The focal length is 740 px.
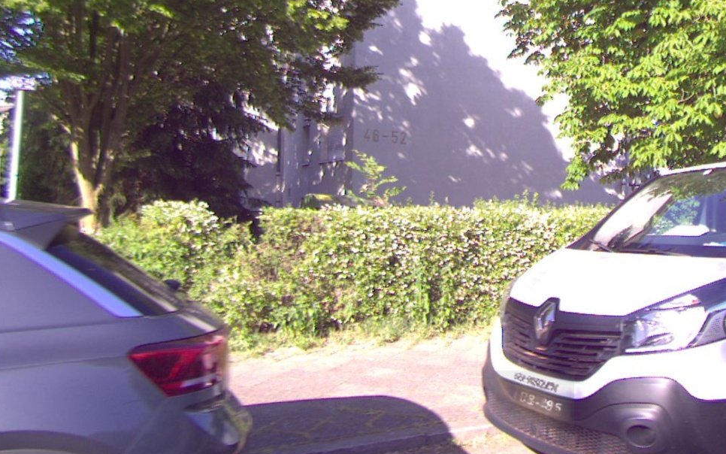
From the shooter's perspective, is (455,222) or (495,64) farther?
(495,64)

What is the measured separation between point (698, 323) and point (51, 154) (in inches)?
614

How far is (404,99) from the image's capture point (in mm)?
18951

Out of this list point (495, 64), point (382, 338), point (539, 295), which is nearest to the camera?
point (539, 295)

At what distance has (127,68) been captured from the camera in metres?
11.1

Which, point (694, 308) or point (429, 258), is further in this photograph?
point (429, 258)

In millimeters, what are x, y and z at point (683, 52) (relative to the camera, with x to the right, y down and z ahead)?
(4735, -2501, 10336)

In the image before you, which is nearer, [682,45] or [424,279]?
[424,279]

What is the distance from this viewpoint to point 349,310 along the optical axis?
815 cm

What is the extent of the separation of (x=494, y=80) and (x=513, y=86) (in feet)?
2.13

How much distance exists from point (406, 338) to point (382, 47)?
12.3 meters

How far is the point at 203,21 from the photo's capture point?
39.4ft

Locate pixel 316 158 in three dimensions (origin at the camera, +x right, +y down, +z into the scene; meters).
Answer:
(-1.19, -1.79, 20.75)

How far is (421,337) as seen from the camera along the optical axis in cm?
774

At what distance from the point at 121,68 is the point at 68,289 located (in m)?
9.20

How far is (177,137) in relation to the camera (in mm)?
18960

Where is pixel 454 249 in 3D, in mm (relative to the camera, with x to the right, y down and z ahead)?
(1042, 248, 8333)

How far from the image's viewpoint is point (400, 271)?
816 centimetres

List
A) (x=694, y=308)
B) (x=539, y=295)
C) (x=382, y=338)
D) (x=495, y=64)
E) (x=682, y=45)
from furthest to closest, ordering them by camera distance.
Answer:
1. (x=495, y=64)
2. (x=682, y=45)
3. (x=382, y=338)
4. (x=539, y=295)
5. (x=694, y=308)

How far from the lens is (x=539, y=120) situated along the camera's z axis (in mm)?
20544

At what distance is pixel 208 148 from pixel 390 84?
4646 mm

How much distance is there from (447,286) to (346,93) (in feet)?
36.3

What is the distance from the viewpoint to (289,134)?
2306 cm
